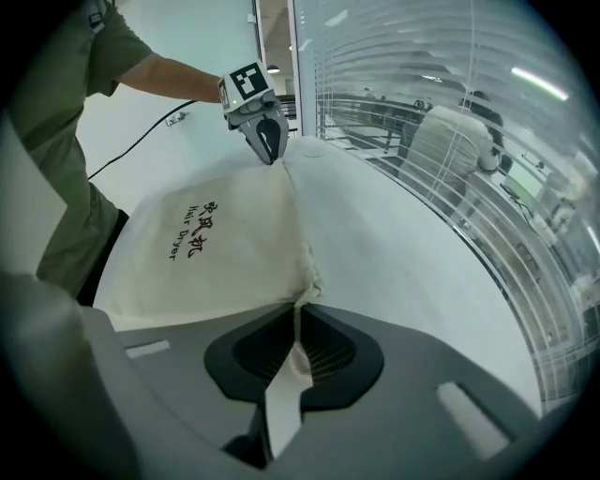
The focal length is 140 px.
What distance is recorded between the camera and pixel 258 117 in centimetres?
20.7

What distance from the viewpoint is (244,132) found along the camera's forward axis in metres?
0.213

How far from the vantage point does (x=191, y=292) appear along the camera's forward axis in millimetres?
118

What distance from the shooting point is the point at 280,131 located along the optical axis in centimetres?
23.7
